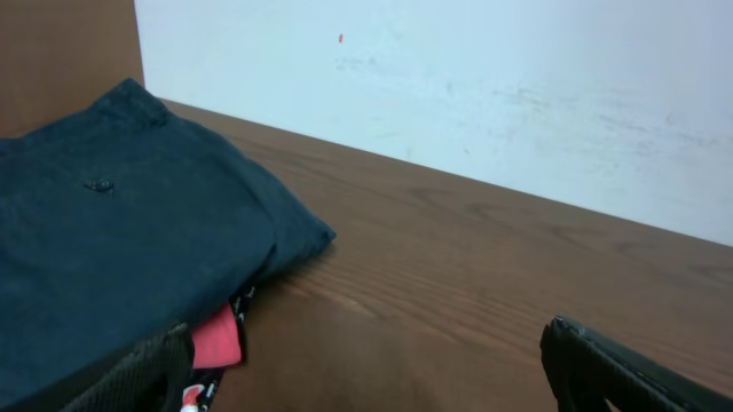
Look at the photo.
> Estimate the true distance between pixel (580, 49) and the white wall at (481, 79). I need it in inches. Roughly is fine. Digits only.
5
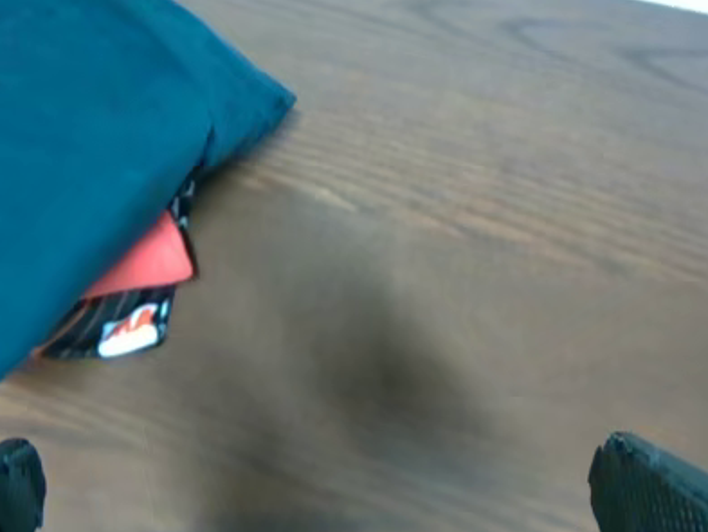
> Estimate the true distance between pixel (179, 128) and the red garment at (145, 264). I need it in inches. Roughly is fine. Digits only.
3
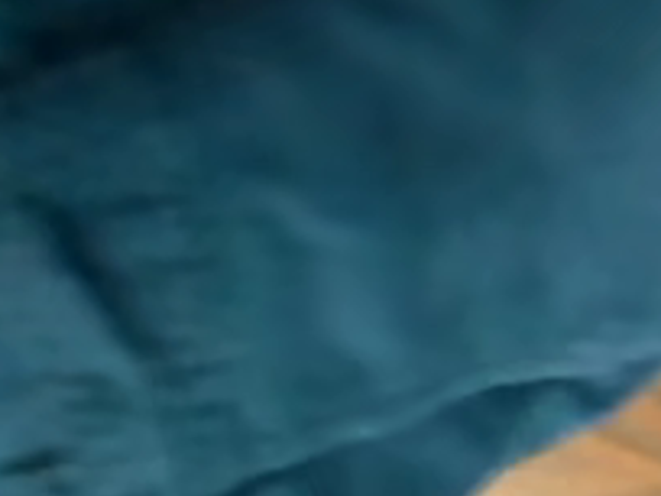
> Estimate the true distance between pixel (558, 92) and pixel (186, 423). I need it in inches. Roughly is fine. Digits only.
3
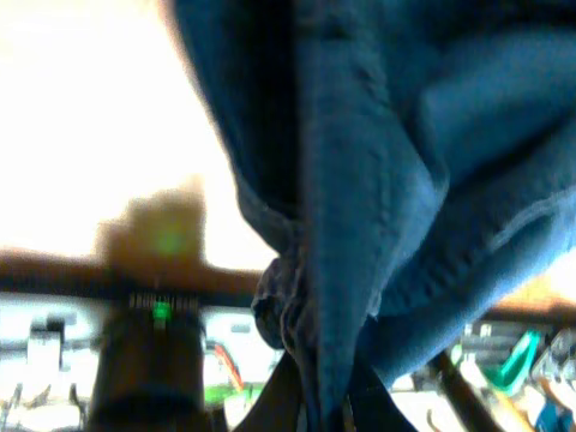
> Estimate the true distance between pixel (5, 131) and pixel (441, 355). I need it in inches. Roughly is fine. Digits only.
15
